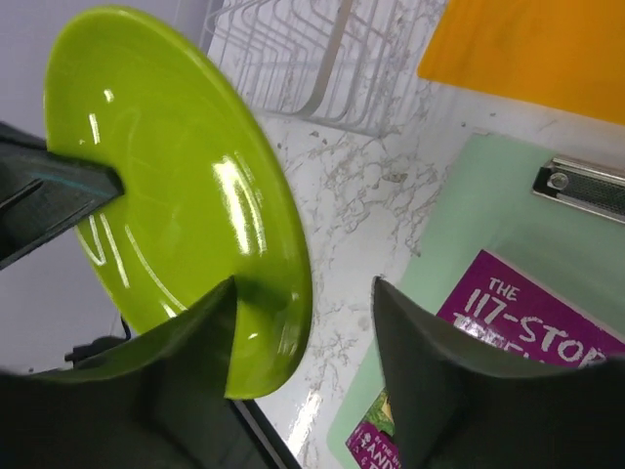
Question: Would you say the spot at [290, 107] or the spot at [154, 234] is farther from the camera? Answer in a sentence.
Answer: The farther one is the spot at [290, 107].

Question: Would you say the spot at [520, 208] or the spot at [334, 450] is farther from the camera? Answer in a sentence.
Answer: The farther one is the spot at [334, 450].

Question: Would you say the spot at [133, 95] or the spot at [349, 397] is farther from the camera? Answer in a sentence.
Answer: The farther one is the spot at [349, 397].

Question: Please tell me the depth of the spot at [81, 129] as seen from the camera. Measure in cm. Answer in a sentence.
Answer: I'd estimate 16.7 cm.

